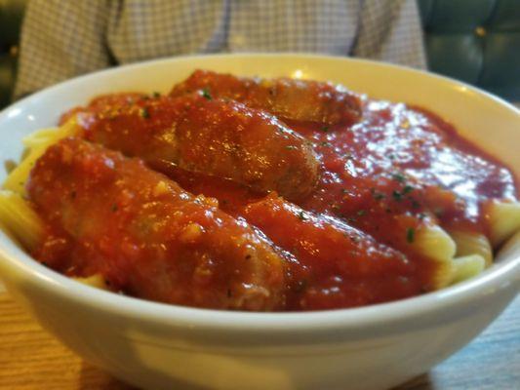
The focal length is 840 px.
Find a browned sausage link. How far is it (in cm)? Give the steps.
Pixel: (153, 232)
Endpoints: (32, 172), (282, 298)
Size in pixels = sqrt((282 - 32)^2 + (298 - 172)^2) = 280 px
Physical size ≈ 10.5 cm
Distance = focal length * physical size / size in pixels = 840 * 10.5 / 280 = 31.5 cm
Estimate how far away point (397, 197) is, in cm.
35.7
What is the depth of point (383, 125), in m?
0.42
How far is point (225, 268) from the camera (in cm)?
29.9
